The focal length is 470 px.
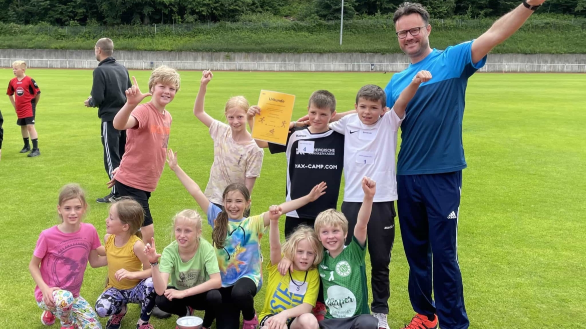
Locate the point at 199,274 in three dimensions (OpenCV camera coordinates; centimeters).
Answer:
(-78, 91, 390)

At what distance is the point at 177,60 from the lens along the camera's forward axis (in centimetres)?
5581

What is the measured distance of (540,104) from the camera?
800 inches

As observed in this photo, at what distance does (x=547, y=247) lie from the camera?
5816mm

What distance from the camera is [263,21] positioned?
6944 centimetres

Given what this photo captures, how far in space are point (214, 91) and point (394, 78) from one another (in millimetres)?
21305

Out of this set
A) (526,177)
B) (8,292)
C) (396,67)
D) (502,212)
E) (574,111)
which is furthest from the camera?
(396,67)

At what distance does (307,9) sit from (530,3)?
243ft

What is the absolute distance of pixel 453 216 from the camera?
3.71 meters

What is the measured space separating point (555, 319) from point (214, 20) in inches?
2988

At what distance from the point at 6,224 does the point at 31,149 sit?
5710mm

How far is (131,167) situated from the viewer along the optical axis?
5.09 meters

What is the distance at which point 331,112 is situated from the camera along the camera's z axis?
4281mm

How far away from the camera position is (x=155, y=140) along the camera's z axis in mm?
5082

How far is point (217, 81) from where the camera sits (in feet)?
107

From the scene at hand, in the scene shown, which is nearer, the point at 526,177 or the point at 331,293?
the point at 331,293

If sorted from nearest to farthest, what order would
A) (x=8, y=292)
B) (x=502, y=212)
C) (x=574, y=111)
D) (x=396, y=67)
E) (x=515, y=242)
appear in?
(x=8, y=292) → (x=515, y=242) → (x=502, y=212) → (x=574, y=111) → (x=396, y=67)

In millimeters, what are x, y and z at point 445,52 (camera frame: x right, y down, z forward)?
(1205, -889, 3713)

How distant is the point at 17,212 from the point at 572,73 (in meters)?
55.0

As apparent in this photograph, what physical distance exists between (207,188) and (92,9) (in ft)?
253

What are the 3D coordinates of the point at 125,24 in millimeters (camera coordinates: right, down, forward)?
(-24717, -20653, 69312)

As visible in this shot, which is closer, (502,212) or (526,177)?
(502,212)

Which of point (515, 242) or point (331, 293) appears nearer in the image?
point (331, 293)
